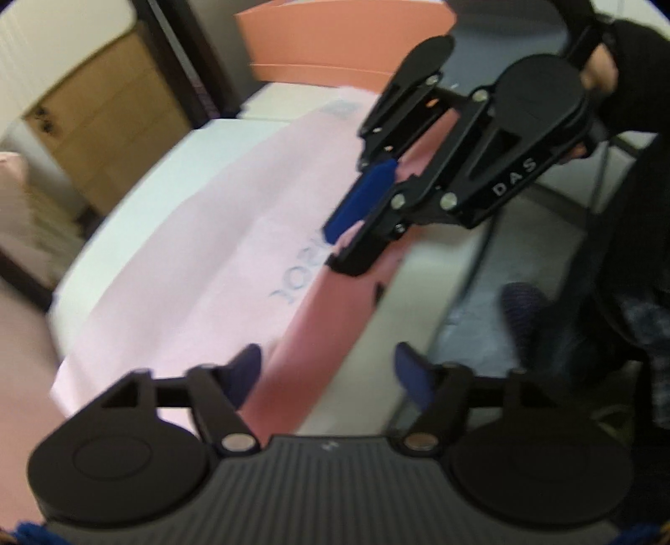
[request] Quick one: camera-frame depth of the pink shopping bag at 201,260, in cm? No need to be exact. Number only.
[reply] 23
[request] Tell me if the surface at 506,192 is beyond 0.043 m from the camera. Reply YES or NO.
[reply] YES
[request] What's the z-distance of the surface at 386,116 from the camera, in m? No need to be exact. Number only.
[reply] 0.16
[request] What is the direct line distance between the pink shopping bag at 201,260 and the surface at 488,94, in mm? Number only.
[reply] 220
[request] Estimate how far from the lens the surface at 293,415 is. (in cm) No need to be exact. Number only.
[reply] 16
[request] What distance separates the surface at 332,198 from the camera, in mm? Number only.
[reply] 237
